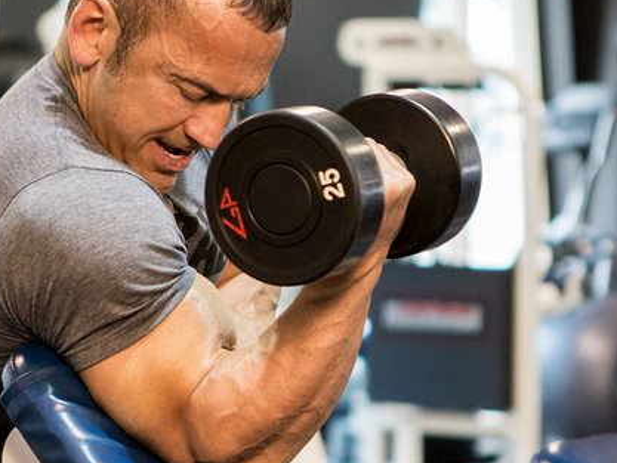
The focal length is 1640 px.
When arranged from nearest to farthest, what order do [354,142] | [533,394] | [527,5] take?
[354,142] < [533,394] < [527,5]

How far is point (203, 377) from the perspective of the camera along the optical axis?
126 centimetres

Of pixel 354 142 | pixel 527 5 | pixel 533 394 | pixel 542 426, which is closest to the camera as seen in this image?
pixel 354 142

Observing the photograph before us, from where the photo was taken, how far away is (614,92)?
757 cm

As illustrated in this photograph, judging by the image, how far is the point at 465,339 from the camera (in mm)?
4767

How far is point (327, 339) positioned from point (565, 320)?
4.71 m

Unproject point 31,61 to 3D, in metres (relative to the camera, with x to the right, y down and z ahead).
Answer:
(-0.79, -0.49, 4.69)

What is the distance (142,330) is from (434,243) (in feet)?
0.87

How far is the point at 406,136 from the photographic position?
1.40m

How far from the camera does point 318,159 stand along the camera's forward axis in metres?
1.22

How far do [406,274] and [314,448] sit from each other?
1468 mm

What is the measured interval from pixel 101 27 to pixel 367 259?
0.33 metres

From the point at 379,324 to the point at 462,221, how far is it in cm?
364

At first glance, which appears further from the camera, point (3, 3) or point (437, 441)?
point (437, 441)

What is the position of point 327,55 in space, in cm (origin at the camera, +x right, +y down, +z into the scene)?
(7, -67, 633)

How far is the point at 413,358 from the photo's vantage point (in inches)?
194

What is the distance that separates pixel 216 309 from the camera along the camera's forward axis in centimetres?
135

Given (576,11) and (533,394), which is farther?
(576,11)

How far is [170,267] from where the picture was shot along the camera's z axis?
128 centimetres

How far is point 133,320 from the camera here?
127cm

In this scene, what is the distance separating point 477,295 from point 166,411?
354cm

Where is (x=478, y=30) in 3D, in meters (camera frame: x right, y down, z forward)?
(0.78, -0.92, 7.60)

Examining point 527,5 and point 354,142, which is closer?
point 354,142
